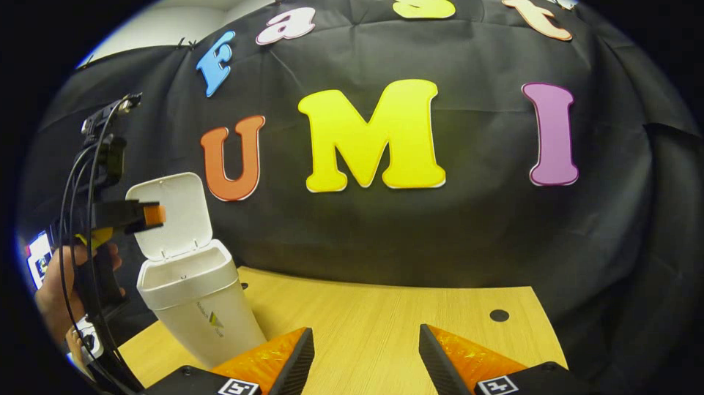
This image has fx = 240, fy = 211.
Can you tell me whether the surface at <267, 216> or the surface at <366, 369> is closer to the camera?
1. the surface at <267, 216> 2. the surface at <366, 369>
2.
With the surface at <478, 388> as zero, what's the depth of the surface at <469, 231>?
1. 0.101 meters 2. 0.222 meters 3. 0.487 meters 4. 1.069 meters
3.
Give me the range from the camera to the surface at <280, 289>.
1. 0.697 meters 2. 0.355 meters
1.
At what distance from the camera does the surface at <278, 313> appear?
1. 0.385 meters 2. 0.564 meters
2.
